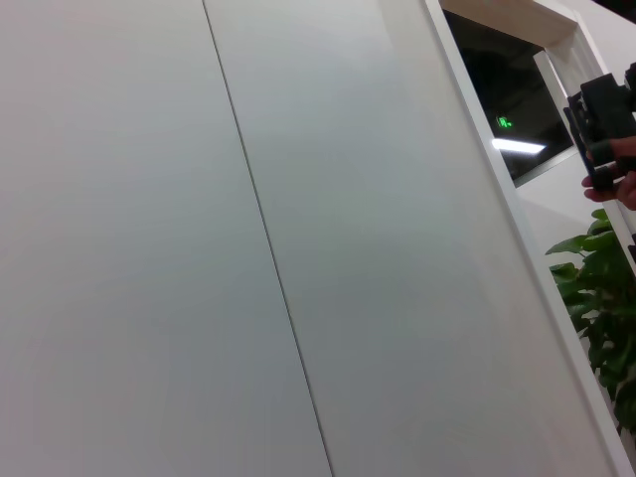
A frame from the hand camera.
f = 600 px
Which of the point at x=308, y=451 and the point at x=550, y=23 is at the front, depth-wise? the point at x=308, y=451
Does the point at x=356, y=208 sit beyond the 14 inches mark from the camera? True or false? true
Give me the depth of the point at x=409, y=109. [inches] 35.7 inches
